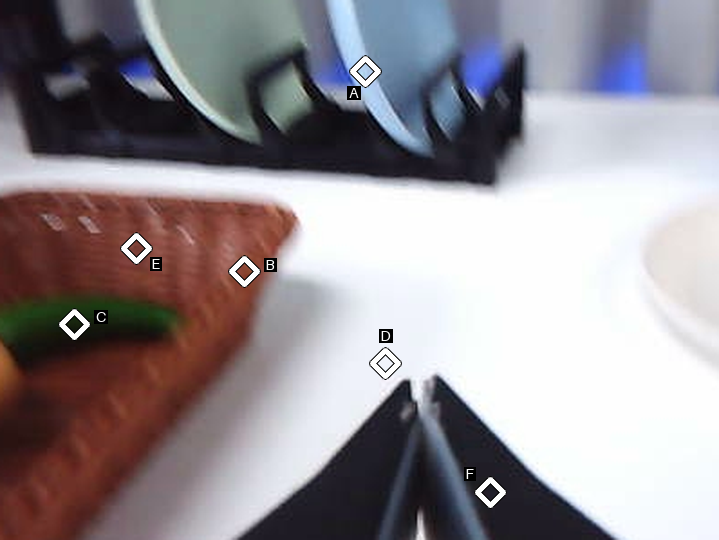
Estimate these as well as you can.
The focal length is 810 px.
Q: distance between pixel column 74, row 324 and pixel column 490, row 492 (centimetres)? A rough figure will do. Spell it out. thirty-five centimetres
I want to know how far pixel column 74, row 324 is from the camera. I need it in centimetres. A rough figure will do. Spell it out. forty centimetres
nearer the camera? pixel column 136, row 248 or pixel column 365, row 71 pixel column 136, row 248
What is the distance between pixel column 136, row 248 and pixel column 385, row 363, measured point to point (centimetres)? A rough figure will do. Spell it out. fifteen centimetres
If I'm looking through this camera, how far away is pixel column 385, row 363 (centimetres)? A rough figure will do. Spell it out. forty-two centimetres
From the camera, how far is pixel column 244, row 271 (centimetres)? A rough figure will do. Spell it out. thirty-eight centimetres
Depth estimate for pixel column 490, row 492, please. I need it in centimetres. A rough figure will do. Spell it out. nine centimetres
